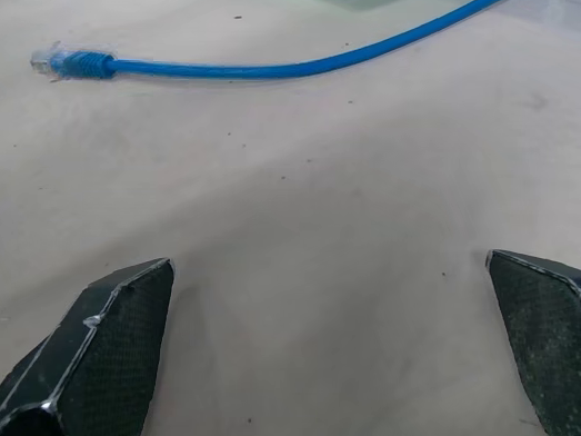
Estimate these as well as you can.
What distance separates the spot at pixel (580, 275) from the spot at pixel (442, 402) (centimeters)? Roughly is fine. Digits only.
4
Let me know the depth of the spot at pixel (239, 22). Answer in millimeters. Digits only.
221
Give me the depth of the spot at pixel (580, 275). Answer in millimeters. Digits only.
74
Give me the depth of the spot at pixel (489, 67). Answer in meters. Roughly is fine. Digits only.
0.17
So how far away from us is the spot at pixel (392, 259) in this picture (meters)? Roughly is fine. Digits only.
0.11
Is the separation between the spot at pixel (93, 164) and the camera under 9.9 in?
Yes
